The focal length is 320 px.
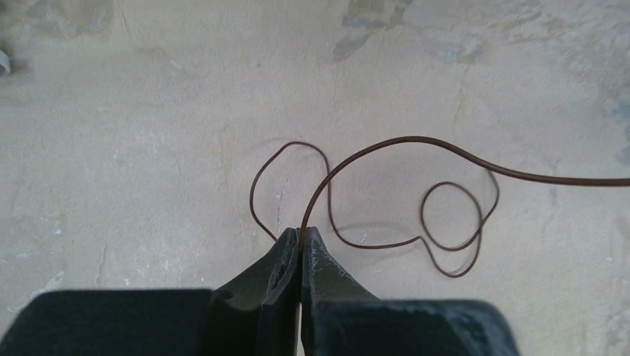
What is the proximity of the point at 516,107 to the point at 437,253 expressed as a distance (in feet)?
0.425

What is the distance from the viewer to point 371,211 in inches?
8.41

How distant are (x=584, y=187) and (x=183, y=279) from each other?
0.965ft

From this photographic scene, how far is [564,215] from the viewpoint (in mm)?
236

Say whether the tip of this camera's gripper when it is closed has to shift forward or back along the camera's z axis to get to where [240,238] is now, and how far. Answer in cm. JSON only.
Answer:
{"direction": "forward", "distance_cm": 5.0}

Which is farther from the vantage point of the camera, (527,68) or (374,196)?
(527,68)

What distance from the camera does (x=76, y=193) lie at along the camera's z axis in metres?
0.187

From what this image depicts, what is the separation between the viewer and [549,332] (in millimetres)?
221

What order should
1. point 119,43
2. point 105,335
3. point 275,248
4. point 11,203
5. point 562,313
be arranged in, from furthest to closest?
point 562,313 > point 119,43 > point 11,203 > point 275,248 > point 105,335

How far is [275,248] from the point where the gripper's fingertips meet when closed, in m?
0.037

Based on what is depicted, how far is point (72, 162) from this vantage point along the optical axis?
189 mm

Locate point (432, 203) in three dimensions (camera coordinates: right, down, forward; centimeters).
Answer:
(7.8, 1.6, 22.1)

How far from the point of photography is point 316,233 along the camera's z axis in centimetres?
13.3

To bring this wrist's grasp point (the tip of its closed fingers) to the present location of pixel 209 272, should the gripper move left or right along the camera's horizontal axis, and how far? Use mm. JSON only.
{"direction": "left", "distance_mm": 59}

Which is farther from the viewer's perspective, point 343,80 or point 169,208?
point 343,80

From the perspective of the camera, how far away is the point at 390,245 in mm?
212

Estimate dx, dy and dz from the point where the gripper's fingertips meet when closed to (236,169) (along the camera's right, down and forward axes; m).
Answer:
(-0.045, -0.032, 0.056)

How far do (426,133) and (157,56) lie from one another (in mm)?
189

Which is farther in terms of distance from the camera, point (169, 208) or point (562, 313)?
point (562, 313)

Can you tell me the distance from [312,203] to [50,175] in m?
0.157

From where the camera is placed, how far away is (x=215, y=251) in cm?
19.5

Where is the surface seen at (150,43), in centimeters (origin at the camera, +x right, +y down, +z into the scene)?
(-11.1, -9.0, 20.7)

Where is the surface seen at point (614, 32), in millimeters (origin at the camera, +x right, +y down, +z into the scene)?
(249, -126, 268)

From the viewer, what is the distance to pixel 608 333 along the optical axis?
0.227 meters

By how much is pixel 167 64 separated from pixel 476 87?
220 millimetres

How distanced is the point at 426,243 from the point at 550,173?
11.6cm

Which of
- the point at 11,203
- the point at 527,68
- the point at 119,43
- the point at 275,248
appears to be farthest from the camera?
the point at 527,68
